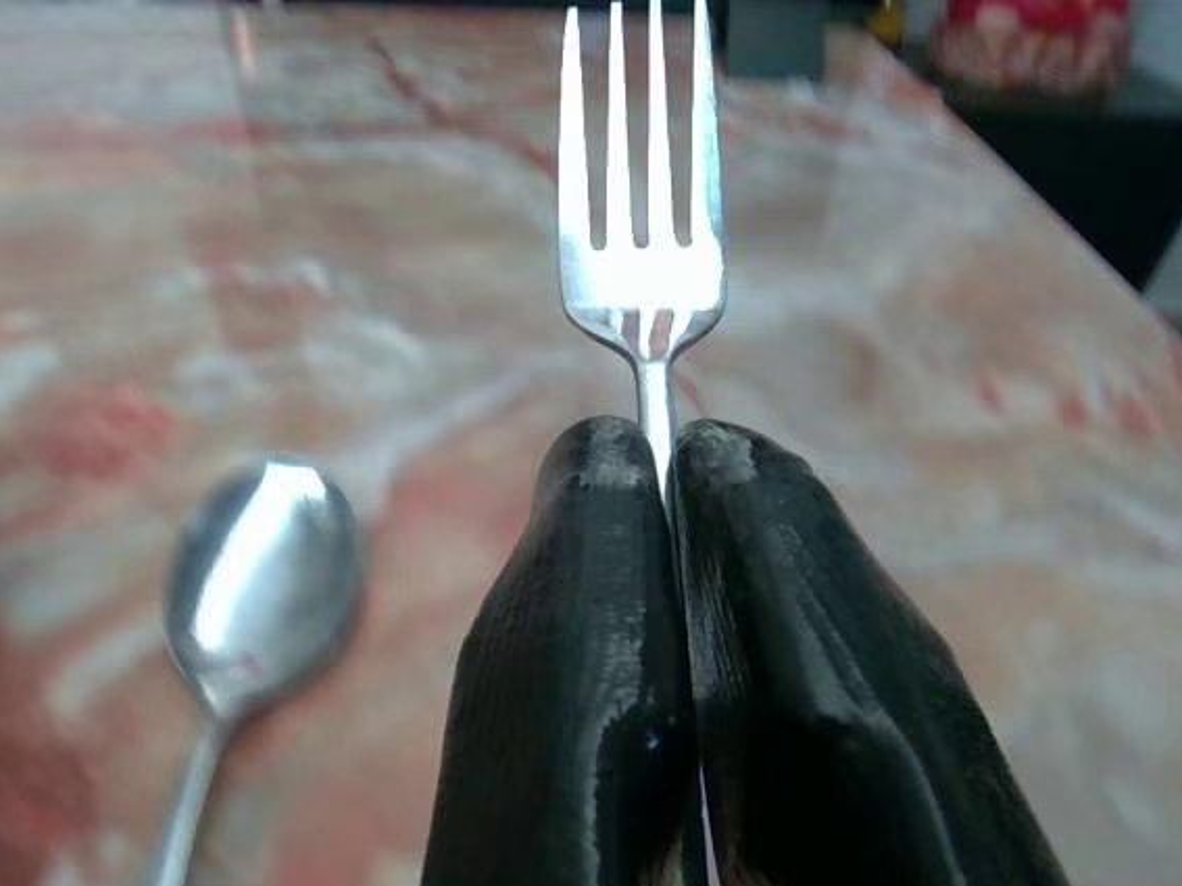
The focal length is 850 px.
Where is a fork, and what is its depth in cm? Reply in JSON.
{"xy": [647, 301], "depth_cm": 11.8}
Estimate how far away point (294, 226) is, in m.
0.345
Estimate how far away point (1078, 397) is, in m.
0.253
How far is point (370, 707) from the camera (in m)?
0.165
